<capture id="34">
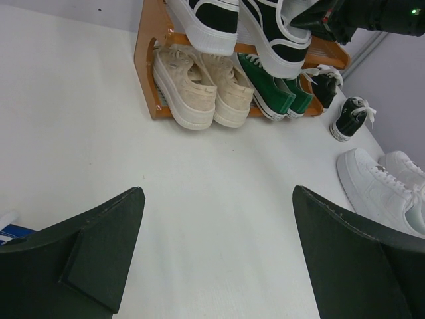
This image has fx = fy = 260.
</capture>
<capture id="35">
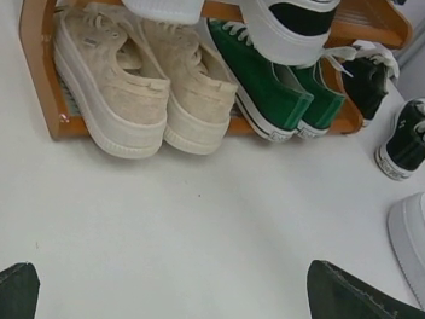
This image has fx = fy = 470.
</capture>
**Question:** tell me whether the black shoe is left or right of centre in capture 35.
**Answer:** right

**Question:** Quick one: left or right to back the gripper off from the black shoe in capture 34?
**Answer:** left

